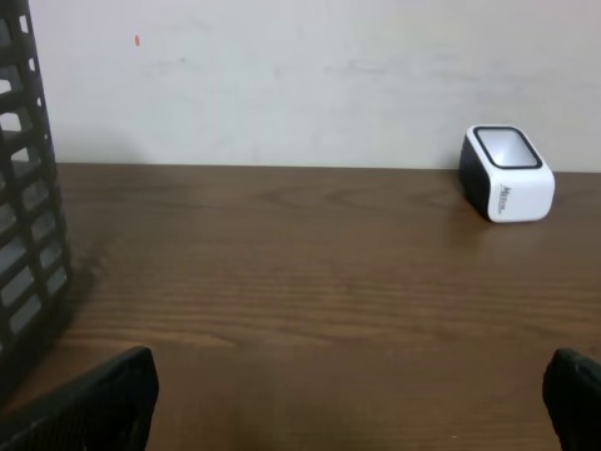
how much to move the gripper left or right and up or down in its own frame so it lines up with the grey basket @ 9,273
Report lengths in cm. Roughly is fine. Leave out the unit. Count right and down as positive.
(-20, 6)
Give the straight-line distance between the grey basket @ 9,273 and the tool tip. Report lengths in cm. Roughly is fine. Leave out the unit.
25
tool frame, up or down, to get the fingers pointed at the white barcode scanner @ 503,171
down
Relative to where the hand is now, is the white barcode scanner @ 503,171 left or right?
right
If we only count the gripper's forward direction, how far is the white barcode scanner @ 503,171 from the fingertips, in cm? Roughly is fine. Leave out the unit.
39
